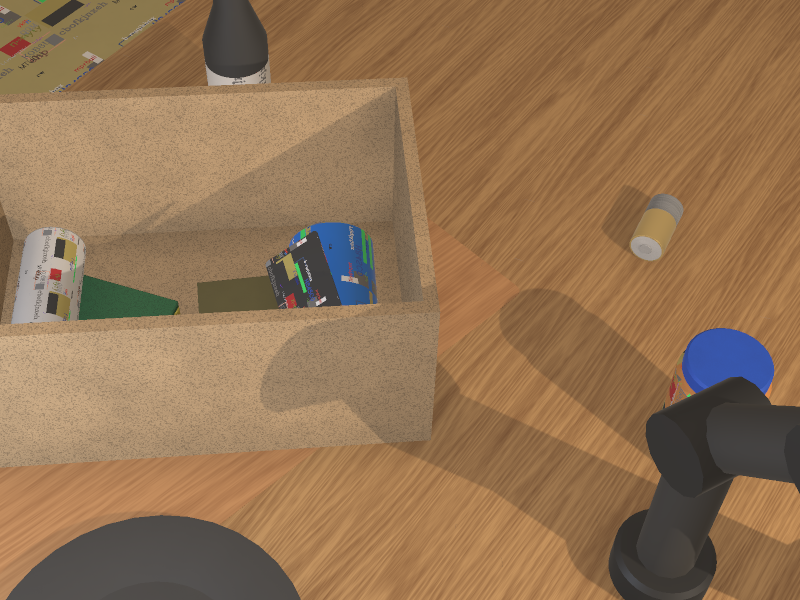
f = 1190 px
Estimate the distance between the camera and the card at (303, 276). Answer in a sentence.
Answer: As far as I can tell, the card at (303, 276) is 956 millimeters from the camera.
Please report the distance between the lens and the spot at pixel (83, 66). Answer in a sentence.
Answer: As far as I can tell, the spot at pixel (83, 66) is 2241 millimeters from the camera.
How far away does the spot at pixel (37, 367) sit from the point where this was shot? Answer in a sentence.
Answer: From the viewpoint of this photo, the spot at pixel (37, 367) is 872 millimeters away.
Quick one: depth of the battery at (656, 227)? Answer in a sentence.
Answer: The estimated depth of the battery at (656, 227) from the camera is 1109 millimeters.
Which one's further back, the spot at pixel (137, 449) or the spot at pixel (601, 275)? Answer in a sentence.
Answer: Given the spot at pixel (137, 449) and the spot at pixel (601, 275), the farther one from the lens is the spot at pixel (601, 275).
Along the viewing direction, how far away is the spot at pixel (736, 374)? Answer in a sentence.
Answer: In camera coordinates, the spot at pixel (736, 374) has a depth of 894 millimeters.
